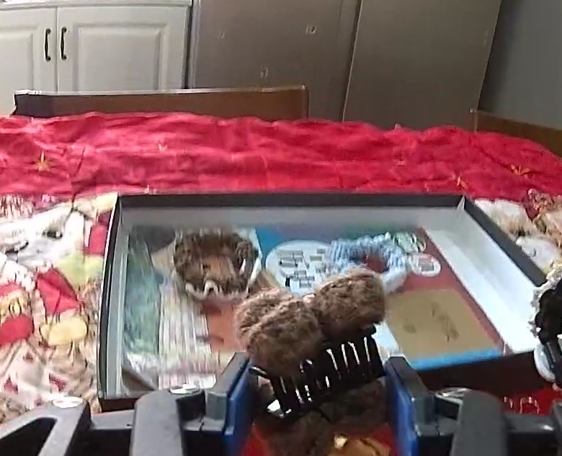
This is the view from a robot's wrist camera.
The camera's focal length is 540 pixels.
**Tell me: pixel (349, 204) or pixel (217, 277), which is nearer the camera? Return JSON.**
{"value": "pixel (217, 277)"}

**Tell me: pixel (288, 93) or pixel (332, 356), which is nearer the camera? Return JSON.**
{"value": "pixel (332, 356)"}

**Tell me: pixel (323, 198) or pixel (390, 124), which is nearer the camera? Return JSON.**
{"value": "pixel (323, 198)"}

